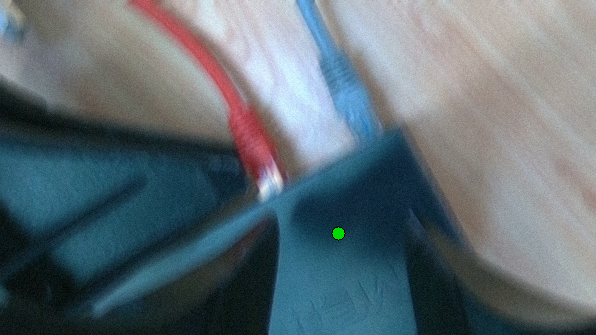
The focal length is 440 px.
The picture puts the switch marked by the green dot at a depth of 15.7 centimeters.
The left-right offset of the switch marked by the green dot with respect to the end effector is 0.1 centimeters left.
